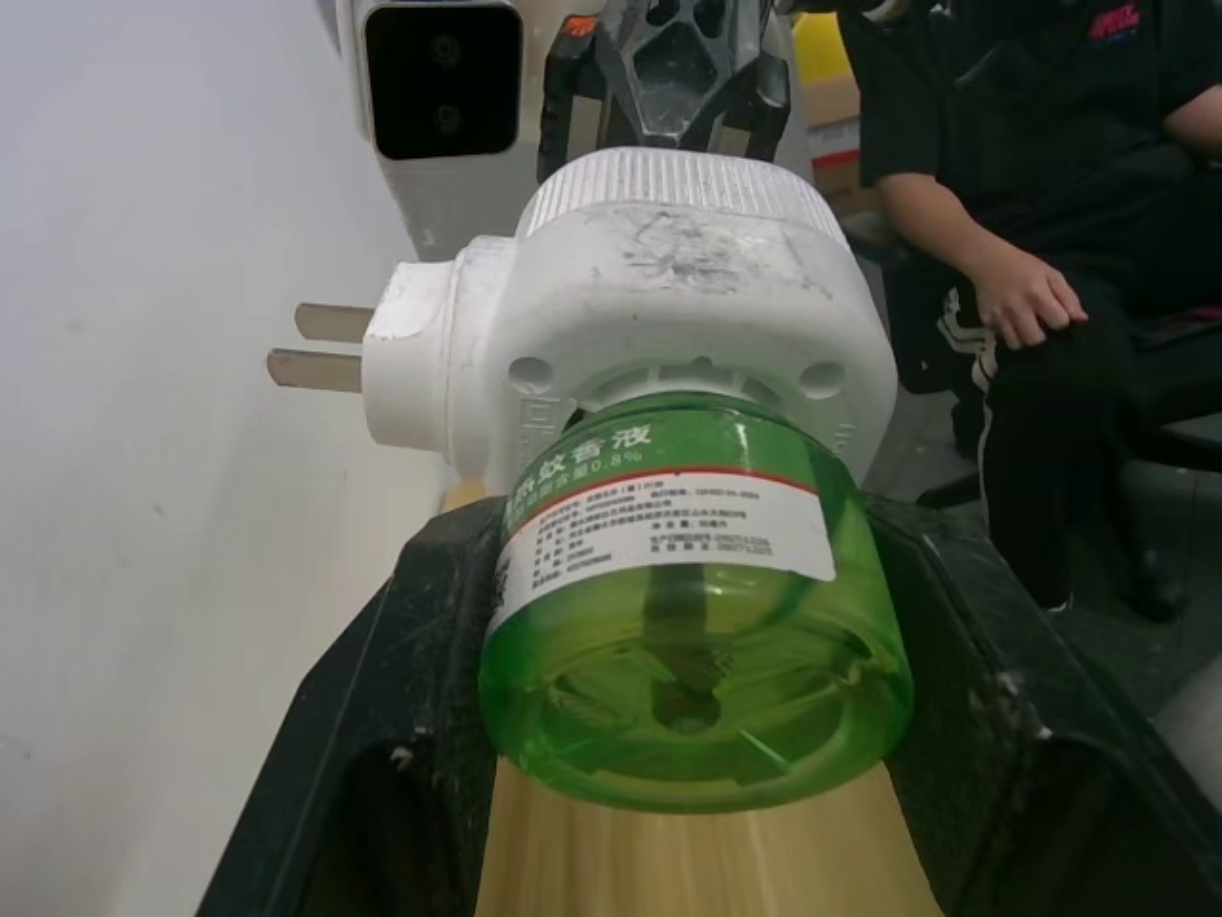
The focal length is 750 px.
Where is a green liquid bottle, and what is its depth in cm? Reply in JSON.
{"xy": [694, 650], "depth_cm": 6.3}
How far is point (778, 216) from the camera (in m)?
0.093
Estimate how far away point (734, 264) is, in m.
0.084
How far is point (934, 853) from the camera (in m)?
0.068
